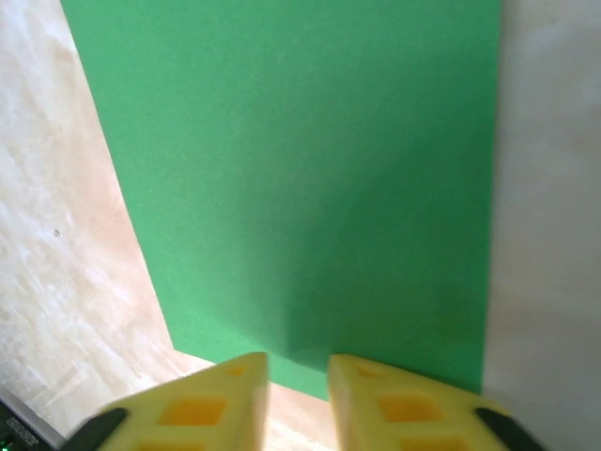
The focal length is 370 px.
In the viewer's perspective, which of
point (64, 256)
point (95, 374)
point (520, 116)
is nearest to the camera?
point (520, 116)

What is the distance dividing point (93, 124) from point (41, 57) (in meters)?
0.026

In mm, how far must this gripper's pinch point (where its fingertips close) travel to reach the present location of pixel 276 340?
11

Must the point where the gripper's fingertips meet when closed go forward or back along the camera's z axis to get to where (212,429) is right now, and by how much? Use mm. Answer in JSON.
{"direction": "back", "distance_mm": 35}

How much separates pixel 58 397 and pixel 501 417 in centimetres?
26.5

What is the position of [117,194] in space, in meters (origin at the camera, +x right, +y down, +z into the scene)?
(-0.056, -0.011, 0.113)

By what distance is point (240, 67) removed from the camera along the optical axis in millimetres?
74

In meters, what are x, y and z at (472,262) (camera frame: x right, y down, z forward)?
(0.030, 0.006, 0.064)

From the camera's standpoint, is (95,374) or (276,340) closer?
(276,340)

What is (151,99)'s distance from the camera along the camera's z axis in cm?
9.1

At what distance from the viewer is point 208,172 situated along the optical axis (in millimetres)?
90

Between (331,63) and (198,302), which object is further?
(198,302)

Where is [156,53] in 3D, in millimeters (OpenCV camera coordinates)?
(-33, -41, 85)

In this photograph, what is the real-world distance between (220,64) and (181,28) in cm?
1.2

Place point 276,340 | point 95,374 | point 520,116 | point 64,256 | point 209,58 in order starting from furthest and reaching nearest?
point 95,374 > point 64,256 > point 276,340 > point 209,58 > point 520,116

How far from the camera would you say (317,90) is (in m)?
0.068

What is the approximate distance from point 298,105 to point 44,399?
11.41 inches

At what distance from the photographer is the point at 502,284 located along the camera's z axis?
63 mm

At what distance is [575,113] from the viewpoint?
1.96 inches

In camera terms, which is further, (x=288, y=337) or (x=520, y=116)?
(x=288, y=337)

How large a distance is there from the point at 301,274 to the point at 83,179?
3.34 inches

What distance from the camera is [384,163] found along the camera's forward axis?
66 mm

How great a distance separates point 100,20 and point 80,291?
0.109 m

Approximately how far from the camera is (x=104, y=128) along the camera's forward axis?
10.5 cm

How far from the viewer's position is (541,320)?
0.202 ft

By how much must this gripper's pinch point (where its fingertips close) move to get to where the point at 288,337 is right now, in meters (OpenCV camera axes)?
(-0.004, -0.007, 0.002)

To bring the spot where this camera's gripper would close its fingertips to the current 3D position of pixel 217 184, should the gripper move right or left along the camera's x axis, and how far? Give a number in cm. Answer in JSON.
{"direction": "left", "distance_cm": 2.1}
